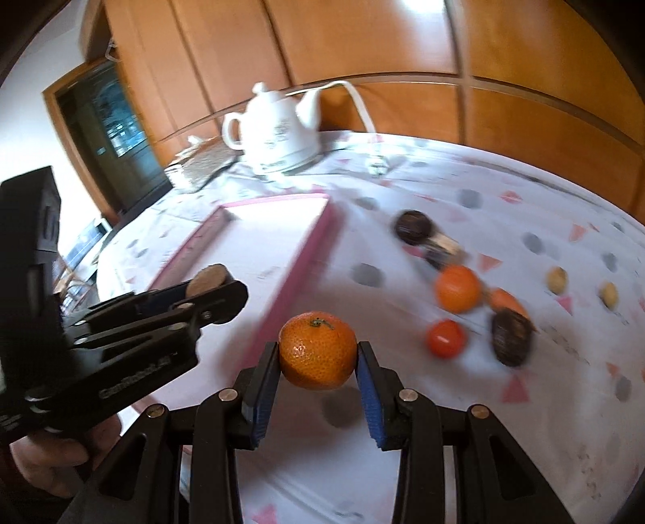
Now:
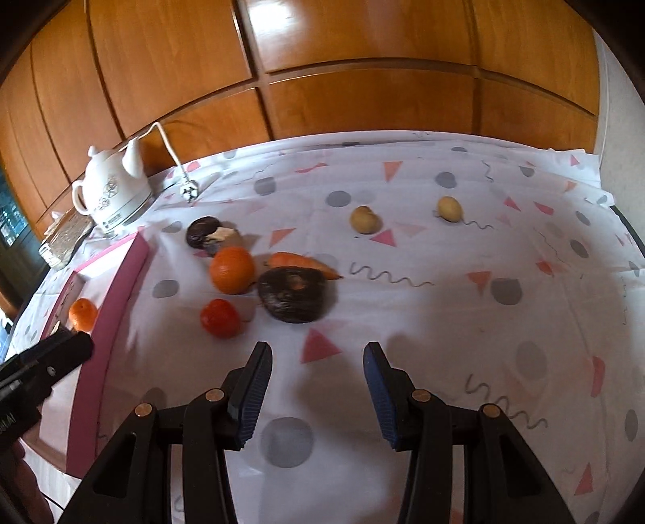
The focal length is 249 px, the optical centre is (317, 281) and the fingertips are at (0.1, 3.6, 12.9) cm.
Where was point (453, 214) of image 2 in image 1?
[611, 300]
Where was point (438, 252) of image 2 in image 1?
[596, 334]
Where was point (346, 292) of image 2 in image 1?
[539, 348]
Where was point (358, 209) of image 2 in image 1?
[557, 270]
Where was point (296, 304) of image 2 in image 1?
[516, 351]
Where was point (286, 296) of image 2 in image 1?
[511, 341]
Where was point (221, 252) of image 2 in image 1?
[456, 270]
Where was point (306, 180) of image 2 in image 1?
[505, 208]
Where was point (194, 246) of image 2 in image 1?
[404, 239]
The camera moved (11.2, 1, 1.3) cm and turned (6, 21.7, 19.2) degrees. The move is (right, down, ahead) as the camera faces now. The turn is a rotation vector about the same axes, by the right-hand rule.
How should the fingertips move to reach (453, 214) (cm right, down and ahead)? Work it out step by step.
Match in image 1: (611, 300)
Lens distortion: too large to triangulate
Depth by eye ≈ 21.4 cm
Right of the camera ≈ 13.5 cm
Down from the camera ≈ -6.7 cm
From the fingertips = (right, down, depth) − fingertips = (13.5, -6.7, 21.4) − (0.1, 3.6, 12.9) = (13.4, -10.3, 8.5) cm
Would the fingertips close on that exact spot? no
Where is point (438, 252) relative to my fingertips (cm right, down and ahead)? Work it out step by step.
Match in image 1: (596, 334)
Lens distortion: too large to triangulate
Depth by eye ≈ 19.8 cm
Right of the camera ≈ 10.7 cm
Down from the camera ≈ -2.6 cm
From the fingertips = (right, down, depth) − fingertips = (10.7, -2.6, 19.8) − (0.1, 3.6, 12.9) = (10.6, -6.2, 6.9) cm
Would the fingertips close on that exact spot? no
